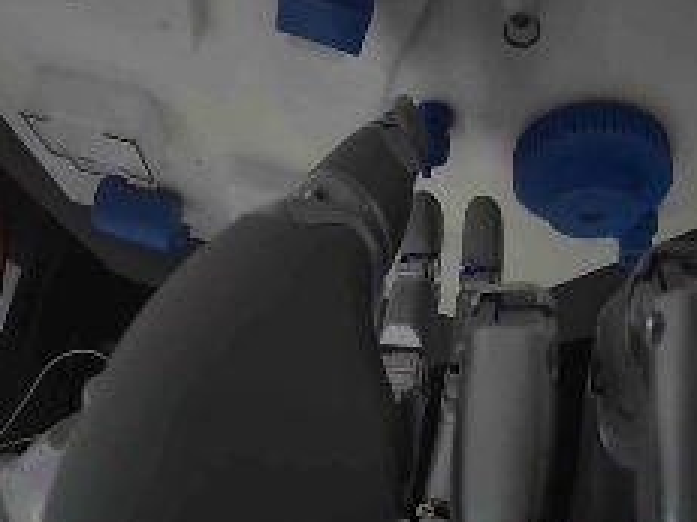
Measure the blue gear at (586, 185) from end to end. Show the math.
True size ≈ 4.5 cm
Edge pixels: (564, 233), (625, 104)
Apparent size = √((625 − 564)² + (233 − 104)²) = 143 px
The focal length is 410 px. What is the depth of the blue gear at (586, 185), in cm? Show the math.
Distance from the camera = focal length × true size ÷ apparent size = 410 × 4.5 ÷ 143 = 12.9 cm
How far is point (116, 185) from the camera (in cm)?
24.7
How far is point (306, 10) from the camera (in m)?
0.083
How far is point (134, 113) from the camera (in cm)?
16.4
